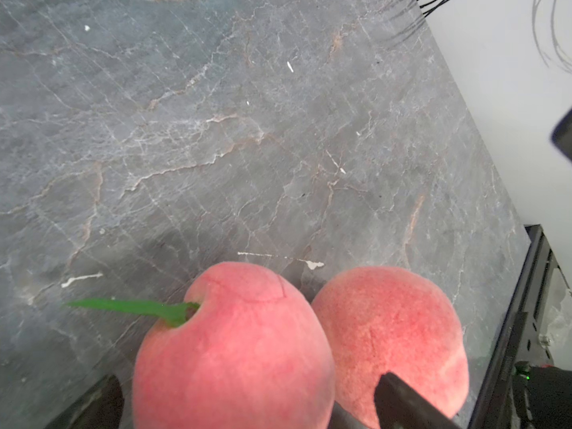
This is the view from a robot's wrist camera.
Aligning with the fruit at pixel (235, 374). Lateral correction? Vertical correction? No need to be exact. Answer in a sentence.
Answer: For the TCP to aim directly at the fruit at pixel (235, 374), the required in-plane correction is 3mm left and 24mm up.
